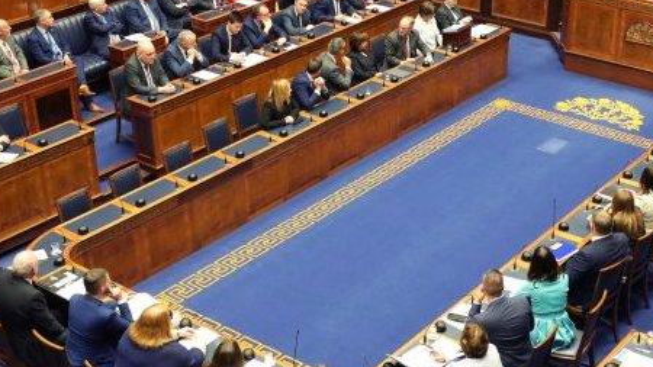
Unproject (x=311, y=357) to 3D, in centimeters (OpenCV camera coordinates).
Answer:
(-13, 149, 894)

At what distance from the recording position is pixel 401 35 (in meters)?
13.5

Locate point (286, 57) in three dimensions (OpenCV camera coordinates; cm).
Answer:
(-49, -156, 1305)

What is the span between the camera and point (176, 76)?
12.6 m

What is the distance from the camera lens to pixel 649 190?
30.6 ft

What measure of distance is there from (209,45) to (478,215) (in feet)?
13.9

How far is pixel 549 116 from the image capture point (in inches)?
538

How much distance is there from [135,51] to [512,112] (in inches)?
193

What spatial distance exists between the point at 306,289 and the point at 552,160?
404cm

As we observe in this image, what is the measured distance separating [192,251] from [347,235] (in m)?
1.60

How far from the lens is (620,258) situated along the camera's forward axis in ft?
27.7

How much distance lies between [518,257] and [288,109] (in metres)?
3.78

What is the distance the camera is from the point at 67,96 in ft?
41.1

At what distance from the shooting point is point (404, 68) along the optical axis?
43.0ft

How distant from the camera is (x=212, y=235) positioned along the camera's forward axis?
10.7m

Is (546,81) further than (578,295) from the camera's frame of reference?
Yes

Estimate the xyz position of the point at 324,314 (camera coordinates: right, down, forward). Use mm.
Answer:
(-17, 1196, 9558)

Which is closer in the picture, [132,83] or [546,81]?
[132,83]

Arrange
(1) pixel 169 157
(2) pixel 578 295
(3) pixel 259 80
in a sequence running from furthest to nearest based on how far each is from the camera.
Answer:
(3) pixel 259 80 > (1) pixel 169 157 > (2) pixel 578 295

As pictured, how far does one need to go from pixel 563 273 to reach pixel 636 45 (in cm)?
704

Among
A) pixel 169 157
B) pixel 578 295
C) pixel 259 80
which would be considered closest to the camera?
pixel 578 295

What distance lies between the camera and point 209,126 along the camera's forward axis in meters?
11.3

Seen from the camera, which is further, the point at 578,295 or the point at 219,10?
the point at 219,10
